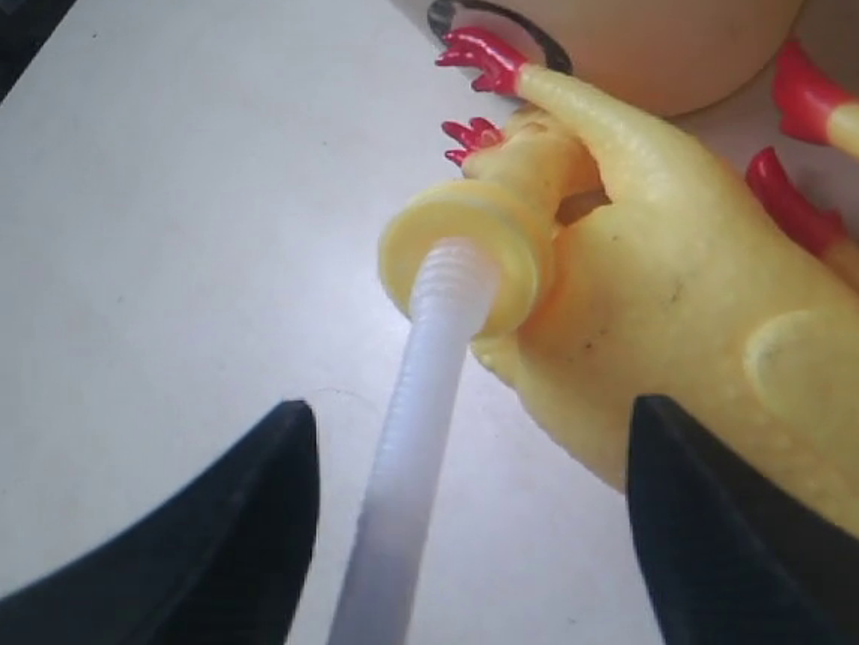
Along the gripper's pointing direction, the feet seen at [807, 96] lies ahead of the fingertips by 9.7 centimeters.
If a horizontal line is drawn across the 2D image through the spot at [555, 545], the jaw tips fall above it.
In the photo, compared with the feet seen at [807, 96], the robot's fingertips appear lower.
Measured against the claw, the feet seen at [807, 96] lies right.
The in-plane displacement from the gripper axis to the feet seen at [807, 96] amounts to 8.8 centimeters to the right and 4.4 centimeters up.
